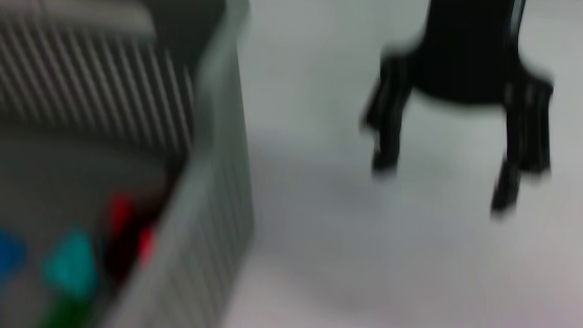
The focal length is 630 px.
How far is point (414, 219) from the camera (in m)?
0.425
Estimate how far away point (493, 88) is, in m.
0.323
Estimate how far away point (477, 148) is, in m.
0.464
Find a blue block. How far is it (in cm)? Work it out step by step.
Location: (70, 273)
Edges: (64, 239), (74, 297)
Size in the image = √((74 − 64)² + (297 − 239)²) = 59 px
Physical size ≈ 3.9 cm
Depth = focal length × physical size ÷ size in the image = 630 × 3.9 ÷ 59 = 41.6 cm
